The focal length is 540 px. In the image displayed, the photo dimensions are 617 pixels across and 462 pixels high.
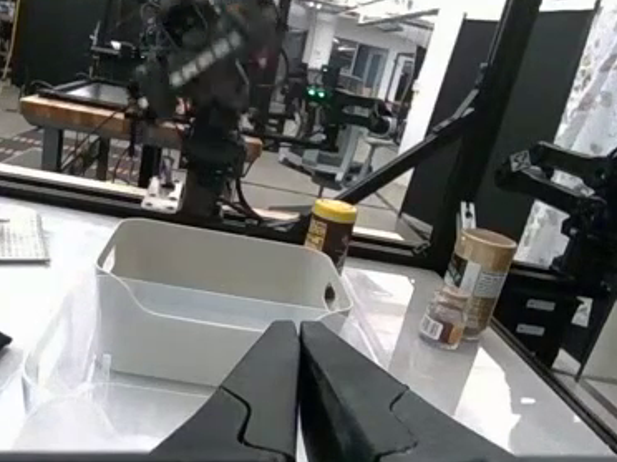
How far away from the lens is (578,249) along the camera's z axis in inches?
36.41

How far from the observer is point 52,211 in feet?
2.27

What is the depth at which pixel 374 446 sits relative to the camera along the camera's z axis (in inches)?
2.41

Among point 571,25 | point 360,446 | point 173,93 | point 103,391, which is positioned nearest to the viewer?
point 360,446

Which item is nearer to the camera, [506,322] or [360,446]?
[360,446]

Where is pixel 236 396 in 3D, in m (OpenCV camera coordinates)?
(-0.010, 0.022, 0.071)

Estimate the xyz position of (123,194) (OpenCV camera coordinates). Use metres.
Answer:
(-0.280, -0.055, 0.789)

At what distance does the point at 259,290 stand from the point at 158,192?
36.3 centimetres

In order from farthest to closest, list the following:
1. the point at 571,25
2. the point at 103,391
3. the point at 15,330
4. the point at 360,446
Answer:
1. the point at 571,25
2. the point at 15,330
3. the point at 103,391
4. the point at 360,446

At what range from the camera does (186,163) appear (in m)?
0.72

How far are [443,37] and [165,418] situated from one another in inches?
143.02

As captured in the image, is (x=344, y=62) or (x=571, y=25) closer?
(x=571, y=25)

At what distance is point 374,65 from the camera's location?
394.0cm

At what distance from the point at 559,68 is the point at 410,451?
7.826 feet

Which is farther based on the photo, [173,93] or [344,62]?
[344,62]

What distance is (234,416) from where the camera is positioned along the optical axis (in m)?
0.07

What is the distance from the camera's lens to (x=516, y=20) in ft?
2.41

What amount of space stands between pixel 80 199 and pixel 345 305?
0.48m

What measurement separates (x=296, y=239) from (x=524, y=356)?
0.34 metres

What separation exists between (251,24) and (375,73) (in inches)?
139.93

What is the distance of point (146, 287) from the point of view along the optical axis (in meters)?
0.38

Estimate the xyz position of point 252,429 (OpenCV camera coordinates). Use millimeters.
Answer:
(-7, 23, 62)

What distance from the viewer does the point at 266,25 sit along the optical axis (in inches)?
21.79
